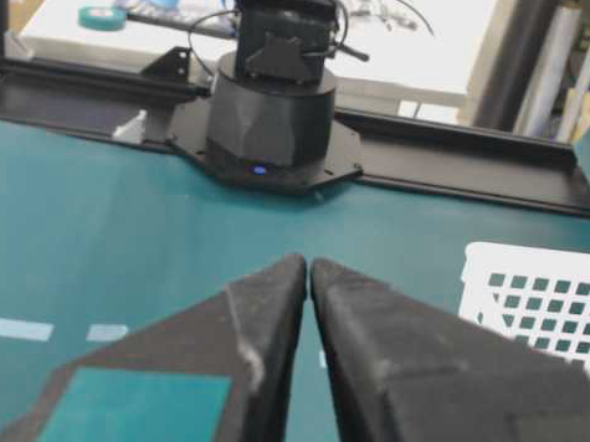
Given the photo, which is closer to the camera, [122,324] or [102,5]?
[122,324]

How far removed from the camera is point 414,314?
11.3 cm

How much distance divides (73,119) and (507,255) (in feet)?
1.716

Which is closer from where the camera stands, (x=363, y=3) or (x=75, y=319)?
(x=75, y=319)

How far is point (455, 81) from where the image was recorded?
1.391m

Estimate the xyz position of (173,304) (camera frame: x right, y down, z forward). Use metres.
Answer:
(-0.093, 0.064, 0.616)

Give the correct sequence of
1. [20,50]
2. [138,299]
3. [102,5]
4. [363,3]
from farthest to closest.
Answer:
1. [363,3]
2. [102,5]
3. [20,50]
4. [138,299]

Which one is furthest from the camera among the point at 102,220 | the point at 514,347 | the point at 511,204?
the point at 511,204

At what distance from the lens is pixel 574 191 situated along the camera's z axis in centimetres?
92.0

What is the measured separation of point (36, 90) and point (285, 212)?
0.344m

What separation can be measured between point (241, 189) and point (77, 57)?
566 mm

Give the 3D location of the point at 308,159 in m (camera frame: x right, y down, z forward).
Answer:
(0.014, -0.062, 0.817)

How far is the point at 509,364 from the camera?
92mm

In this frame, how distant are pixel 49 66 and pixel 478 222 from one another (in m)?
0.520

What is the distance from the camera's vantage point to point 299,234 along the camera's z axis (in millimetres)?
736

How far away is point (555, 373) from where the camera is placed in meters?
0.089

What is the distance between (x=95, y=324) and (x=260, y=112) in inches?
11.40

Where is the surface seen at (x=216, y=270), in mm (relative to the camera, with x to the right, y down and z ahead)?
(-64, 40, 665)

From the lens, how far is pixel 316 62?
794 millimetres

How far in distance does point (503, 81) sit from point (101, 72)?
2.340m

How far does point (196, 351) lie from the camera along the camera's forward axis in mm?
96

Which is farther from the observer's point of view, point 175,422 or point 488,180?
point 488,180

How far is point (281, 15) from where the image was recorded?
0.764 metres
